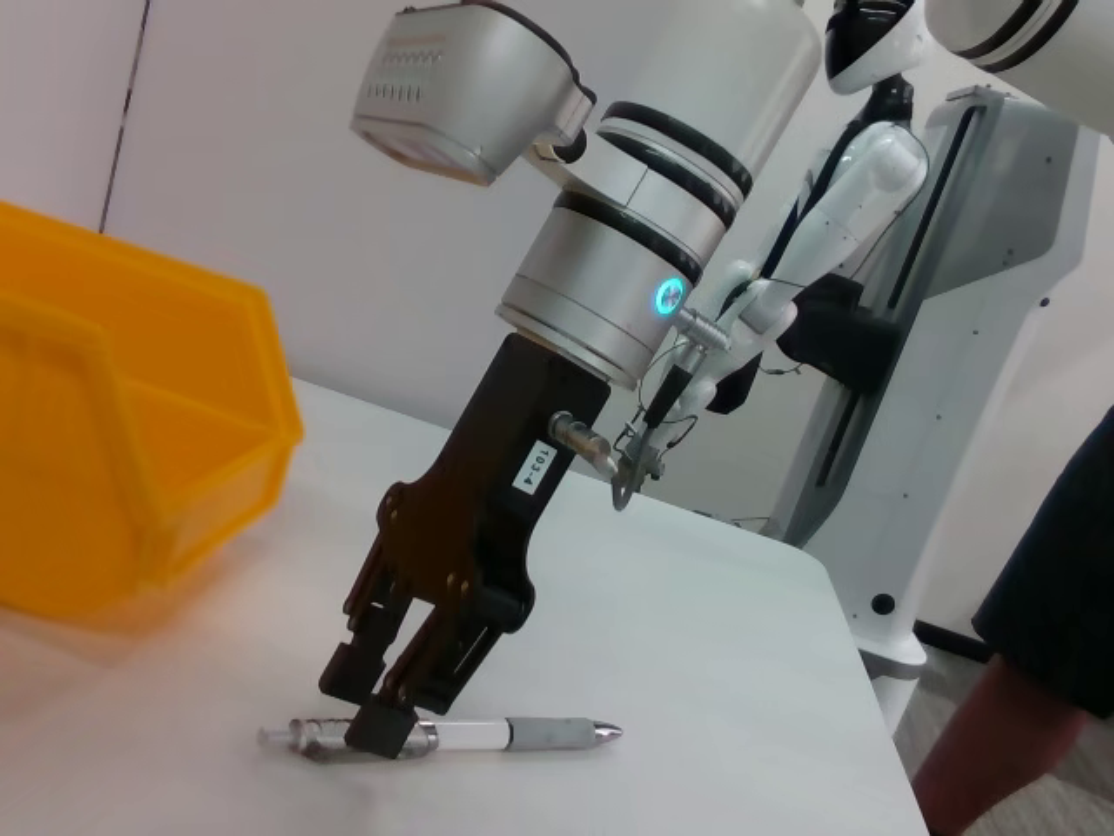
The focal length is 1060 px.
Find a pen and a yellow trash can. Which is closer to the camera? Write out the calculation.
Pen: at (455, 737), depth ~ 40.4 cm
Yellow trash can: at (141, 453), depth ~ 36.6 cm
Comparison: 36.6 < 40.4
Closer to the camera: yellow trash can
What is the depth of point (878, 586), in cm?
200.8
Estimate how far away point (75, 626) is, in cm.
40.2
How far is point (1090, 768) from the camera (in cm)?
251.0
